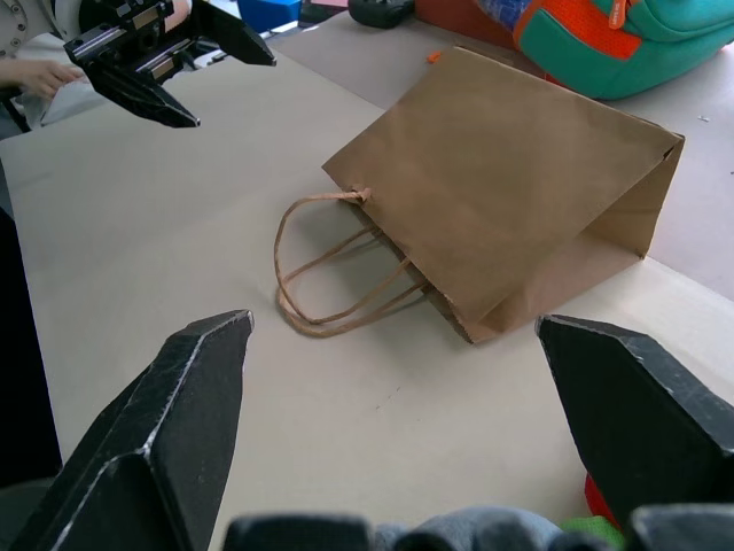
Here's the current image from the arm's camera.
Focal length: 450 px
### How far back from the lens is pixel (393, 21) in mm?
657 millimetres

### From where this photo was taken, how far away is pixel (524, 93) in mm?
313 millimetres

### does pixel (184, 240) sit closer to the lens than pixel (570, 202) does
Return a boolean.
false

